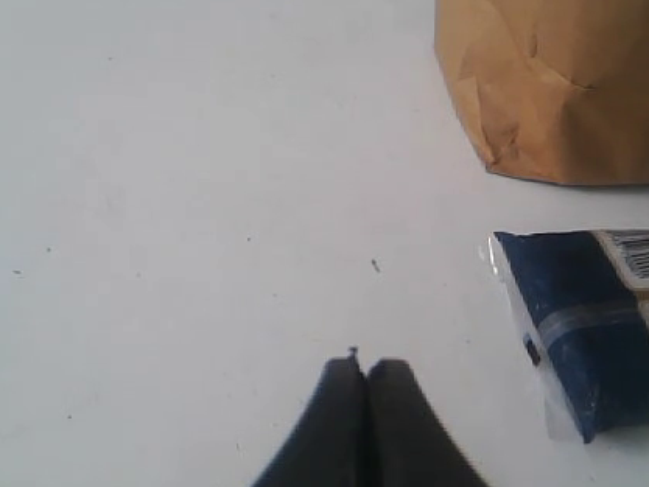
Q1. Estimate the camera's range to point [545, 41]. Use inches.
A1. Approx. 12.7 inches.

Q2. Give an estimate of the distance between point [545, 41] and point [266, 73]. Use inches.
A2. Approx. 6.6 inches.

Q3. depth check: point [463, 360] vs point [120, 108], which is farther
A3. Point [120, 108].

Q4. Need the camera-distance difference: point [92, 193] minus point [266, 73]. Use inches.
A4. Approx. -3.1 inches.

